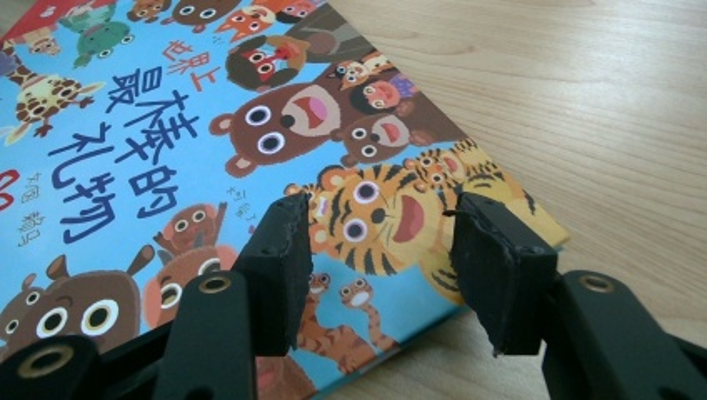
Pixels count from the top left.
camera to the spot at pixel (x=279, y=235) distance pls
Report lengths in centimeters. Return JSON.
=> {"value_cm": 7}
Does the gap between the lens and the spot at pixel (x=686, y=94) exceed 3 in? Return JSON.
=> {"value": true}
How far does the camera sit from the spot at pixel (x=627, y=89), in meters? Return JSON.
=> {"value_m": 0.17}
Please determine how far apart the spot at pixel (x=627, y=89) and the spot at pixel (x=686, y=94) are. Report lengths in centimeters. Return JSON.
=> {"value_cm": 2}
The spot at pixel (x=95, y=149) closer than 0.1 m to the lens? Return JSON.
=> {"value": false}
